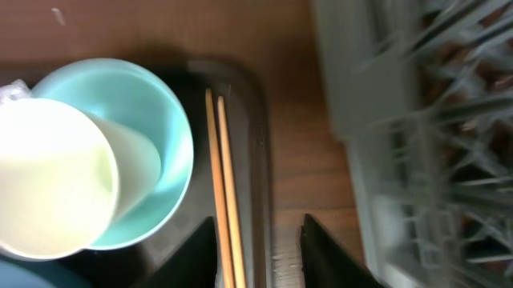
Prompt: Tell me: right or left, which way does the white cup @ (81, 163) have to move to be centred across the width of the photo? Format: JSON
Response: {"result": "right"}

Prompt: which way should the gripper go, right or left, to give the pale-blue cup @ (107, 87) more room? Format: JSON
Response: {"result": "right"}

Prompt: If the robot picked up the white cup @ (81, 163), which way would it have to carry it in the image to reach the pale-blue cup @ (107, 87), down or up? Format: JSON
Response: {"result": "up"}

